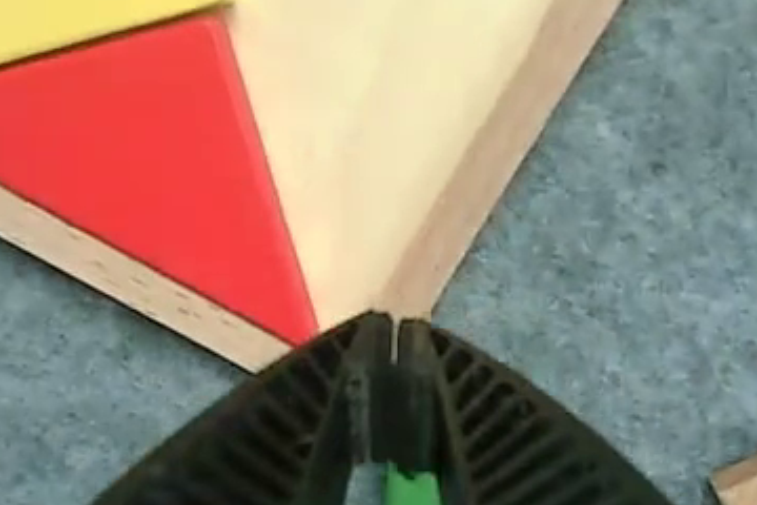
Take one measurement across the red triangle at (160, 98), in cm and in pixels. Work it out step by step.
Real size ~ 4.7 cm
Opposite edges: (88, 231), (204, 18)
Size in the image = sqrt((204 - 88)**2 + (231 - 18)**2) = 243 px
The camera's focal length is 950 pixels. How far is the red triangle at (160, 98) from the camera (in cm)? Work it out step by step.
Depth = focal length * real size / size in the image = 950 * 4.7 / 243 = 18.4 cm
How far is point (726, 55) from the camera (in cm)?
18.3
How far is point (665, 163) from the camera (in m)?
0.187
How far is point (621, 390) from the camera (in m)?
0.195
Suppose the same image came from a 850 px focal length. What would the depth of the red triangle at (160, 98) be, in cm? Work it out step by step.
Depth = focal length * real size / size in the image = 850 * 4.7 / 243 = 16.4 cm
